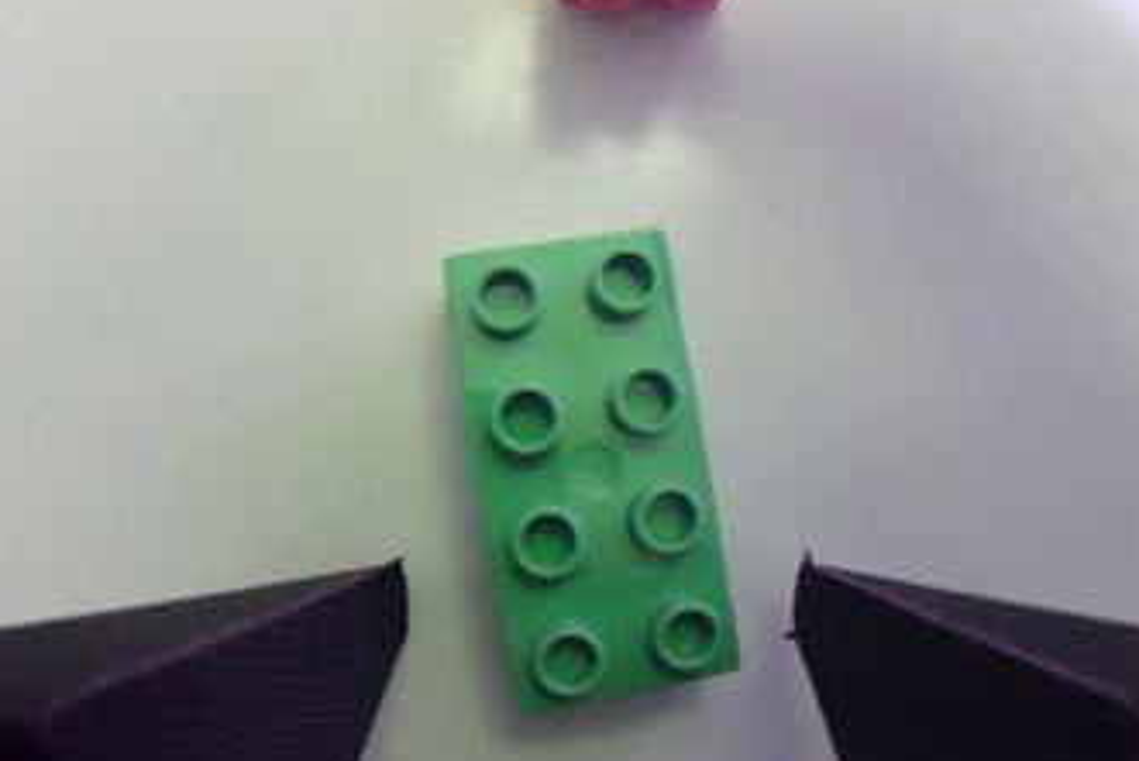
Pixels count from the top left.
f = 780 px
the green brick width: 3.0 cm
physical length of the green brick: 6.1 cm
